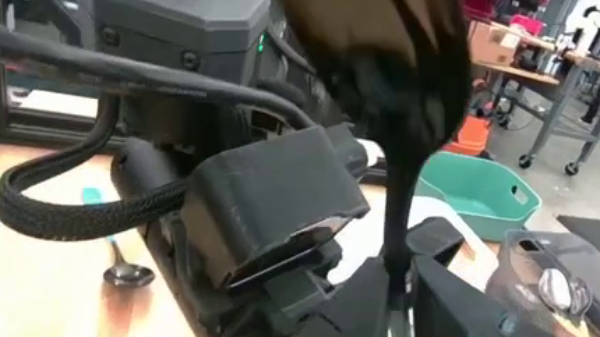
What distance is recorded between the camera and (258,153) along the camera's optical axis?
0.152 metres

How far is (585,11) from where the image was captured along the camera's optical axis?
3172 mm

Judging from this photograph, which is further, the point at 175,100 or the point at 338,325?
the point at 175,100

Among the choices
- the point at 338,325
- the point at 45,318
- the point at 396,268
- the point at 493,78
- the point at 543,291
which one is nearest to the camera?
the point at 338,325

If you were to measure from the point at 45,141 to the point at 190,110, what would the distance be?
1.648 ft

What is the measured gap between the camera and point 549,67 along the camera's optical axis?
342.3cm

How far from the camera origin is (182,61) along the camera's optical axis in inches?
6.71

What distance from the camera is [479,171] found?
2.399 feet

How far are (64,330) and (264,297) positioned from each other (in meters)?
0.277

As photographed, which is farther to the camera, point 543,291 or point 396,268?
point 543,291

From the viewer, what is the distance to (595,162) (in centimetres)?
401.3

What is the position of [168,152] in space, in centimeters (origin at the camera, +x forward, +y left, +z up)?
(20.3, 5.6, 0.7)

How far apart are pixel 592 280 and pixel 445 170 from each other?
281 millimetres

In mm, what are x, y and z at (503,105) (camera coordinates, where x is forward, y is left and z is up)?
(4153, -1943, 612)

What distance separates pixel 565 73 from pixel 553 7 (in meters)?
1.450

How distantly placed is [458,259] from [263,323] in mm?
384

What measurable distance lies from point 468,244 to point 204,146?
0.384 meters

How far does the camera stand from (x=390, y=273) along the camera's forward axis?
10.3cm

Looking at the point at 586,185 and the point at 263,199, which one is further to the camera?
the point at 586,185

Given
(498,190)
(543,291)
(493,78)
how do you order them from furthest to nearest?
(493,78), (498,190), (543,291)

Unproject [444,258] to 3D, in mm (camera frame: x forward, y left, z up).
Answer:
(197, -66, -41)

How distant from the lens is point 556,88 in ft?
11.245

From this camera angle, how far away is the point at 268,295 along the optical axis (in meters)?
0.168
